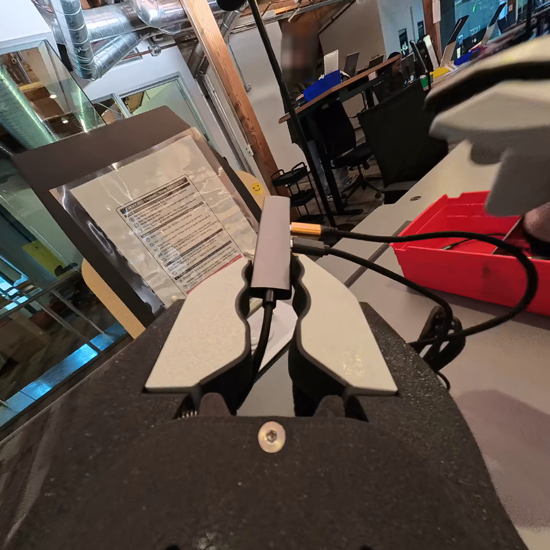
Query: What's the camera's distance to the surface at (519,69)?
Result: about 10.1 centimeters
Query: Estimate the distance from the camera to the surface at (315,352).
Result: about 7.2 centimeters
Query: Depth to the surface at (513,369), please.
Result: about 29.2 centimeters
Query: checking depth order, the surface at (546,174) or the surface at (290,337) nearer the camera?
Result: the surface at (546,174)
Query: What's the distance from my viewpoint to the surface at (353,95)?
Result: about 215.9 centimeters
